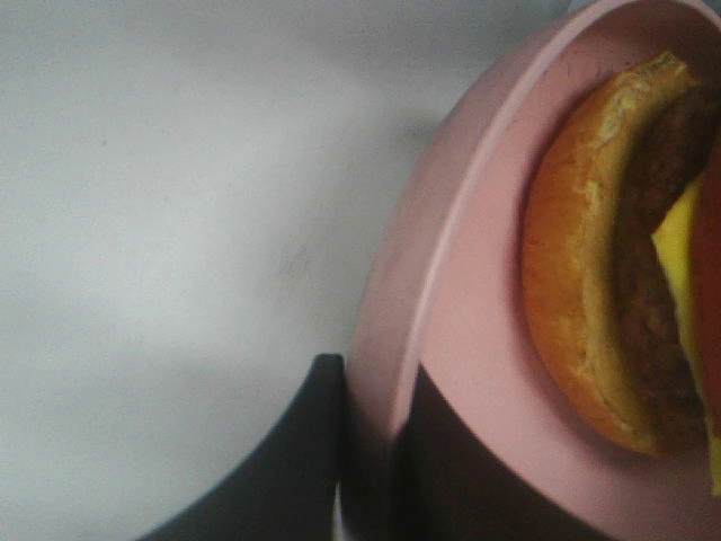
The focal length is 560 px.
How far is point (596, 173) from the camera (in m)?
0.125
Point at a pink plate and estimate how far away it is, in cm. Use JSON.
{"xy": [464, 298], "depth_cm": 13.5}
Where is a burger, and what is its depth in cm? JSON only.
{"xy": [622, 241], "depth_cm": 12.6}
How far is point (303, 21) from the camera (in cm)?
21.0
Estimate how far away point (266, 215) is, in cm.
21.3
